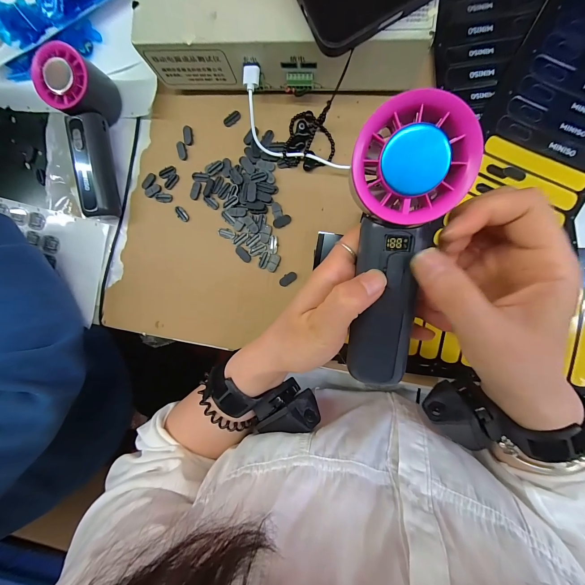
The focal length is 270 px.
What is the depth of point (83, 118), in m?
0.27
